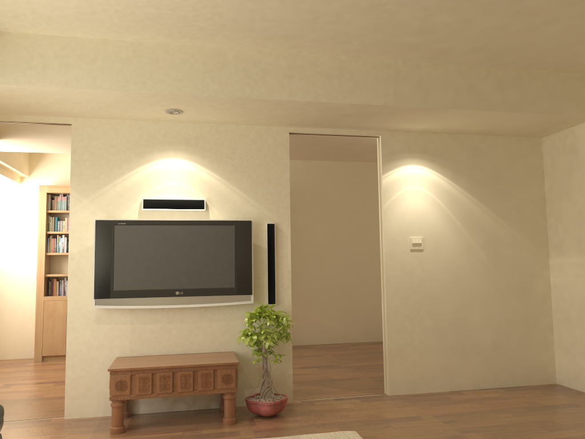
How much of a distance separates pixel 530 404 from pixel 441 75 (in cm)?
301

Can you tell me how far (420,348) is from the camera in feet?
16.4

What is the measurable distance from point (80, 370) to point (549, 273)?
471 cm

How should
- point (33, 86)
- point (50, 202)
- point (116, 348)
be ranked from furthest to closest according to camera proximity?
point (50, 202)
point (116, 348)
point (33, 86)

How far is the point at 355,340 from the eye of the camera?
26.9 ft

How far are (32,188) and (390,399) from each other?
5.82 metres

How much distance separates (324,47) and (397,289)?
2.40 m

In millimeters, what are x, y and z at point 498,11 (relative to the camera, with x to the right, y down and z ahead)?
(1431, -1443, 3521)

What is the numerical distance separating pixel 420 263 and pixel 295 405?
183 cm

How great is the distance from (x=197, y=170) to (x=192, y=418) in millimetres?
2171

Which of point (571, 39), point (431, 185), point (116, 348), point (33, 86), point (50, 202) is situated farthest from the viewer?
point (50, 202)

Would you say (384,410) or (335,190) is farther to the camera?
(335,190)

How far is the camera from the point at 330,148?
5.84 meters

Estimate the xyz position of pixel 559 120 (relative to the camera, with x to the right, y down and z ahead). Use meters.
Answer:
(2.54, -0.94, 4.82)

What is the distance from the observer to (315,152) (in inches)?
239

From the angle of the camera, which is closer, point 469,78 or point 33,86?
point 33,86

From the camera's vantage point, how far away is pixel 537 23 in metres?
3.70

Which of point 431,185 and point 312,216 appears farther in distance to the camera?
point 312,216

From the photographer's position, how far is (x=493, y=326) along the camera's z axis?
204 inches

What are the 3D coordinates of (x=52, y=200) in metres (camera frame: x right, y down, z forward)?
(-3.46, -0.27, 7.31)

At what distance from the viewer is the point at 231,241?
458cm

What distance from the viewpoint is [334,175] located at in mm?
8384

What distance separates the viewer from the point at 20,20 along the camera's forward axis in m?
3.54
